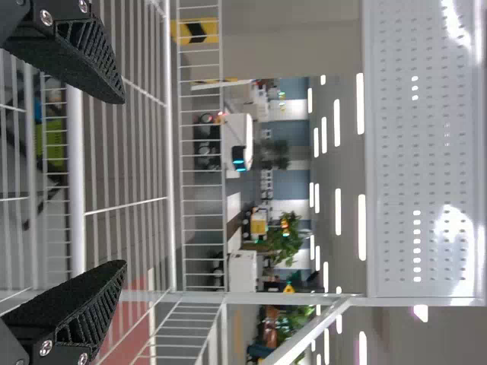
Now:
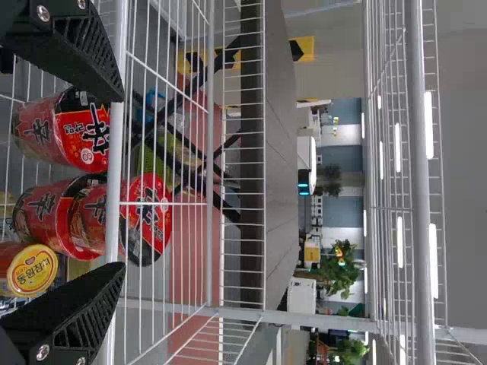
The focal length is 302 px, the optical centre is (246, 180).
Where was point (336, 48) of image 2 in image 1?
[281, 27]
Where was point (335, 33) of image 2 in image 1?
[280, 12]
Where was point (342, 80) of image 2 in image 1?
[287, 59]
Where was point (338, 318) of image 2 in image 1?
[280, 294]
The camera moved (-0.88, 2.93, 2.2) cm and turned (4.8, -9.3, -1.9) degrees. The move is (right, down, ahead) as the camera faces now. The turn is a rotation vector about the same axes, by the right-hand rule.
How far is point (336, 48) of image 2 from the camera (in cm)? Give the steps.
In image 1: (281, 27)
Lens distortion: small
With the camera's turn undone = (281, 27) rotated by (-4.8, 9.3, 1.9) degrees = (334, 55)
Parallax in y = 55 - 48 = 7 px, too small to triangulate
Estimated depth ~ 150.6 cm
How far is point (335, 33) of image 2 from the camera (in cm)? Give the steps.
In image 1: (280, 12)
Lens distortion: small
With the camera's turn undone = (280, 12) rotated by (-4.8, 9.3, 1.9) degrees = (334, 41)
Parallax in y = 41 - 33 = 8 px, too small to triangulate
Estimated depth ~ 150.0 cm
